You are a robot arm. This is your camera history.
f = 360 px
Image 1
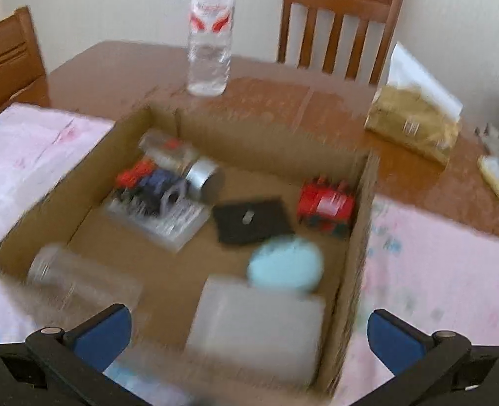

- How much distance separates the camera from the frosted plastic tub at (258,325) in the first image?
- 8.9 inches
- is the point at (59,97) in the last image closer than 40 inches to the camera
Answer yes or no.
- Yes
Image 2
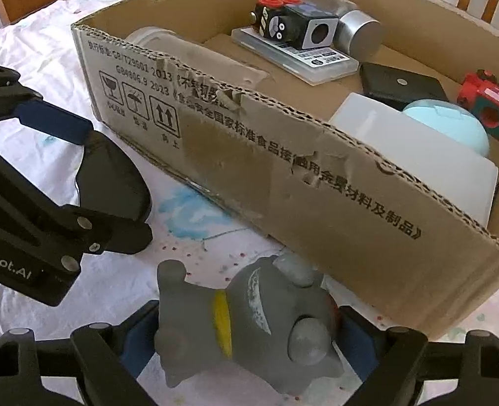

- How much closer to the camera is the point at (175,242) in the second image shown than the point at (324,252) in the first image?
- 5.5 inches
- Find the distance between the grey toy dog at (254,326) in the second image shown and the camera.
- 4.5 inches
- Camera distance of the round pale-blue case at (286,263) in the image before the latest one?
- 10.9 inches
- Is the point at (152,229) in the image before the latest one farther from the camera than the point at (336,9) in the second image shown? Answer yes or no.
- Yes
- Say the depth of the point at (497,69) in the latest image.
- 9.7 inches
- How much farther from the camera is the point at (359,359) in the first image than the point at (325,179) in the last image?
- 5.4 inches
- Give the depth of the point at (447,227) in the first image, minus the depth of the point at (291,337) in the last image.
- 10.5 inches
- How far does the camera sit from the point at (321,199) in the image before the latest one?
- 13.1 inches
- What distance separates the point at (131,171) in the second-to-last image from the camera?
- 12.6 inches
